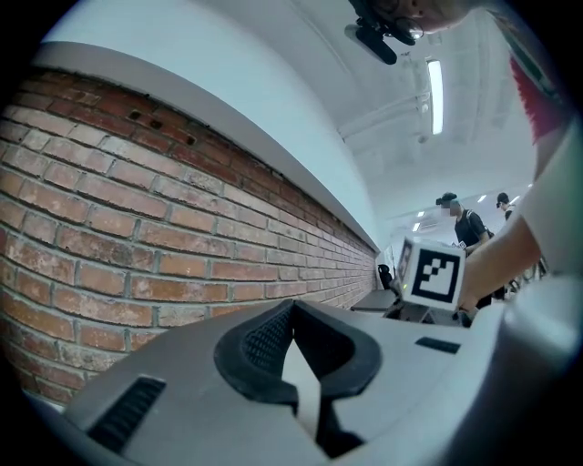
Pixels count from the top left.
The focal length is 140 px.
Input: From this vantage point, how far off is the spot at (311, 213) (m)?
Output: Around 0.789 meters.
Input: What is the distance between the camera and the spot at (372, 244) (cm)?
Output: 189.7 centimeters from the camera.
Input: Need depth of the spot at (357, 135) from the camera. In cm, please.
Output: 159.7 centimeters or so.
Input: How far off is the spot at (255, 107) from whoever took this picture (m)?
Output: It's 0.355 meters away.
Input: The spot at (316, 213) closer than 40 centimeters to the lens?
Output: No
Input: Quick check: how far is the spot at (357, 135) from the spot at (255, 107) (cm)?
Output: Roughly 189.6 centimeters in a straight line.
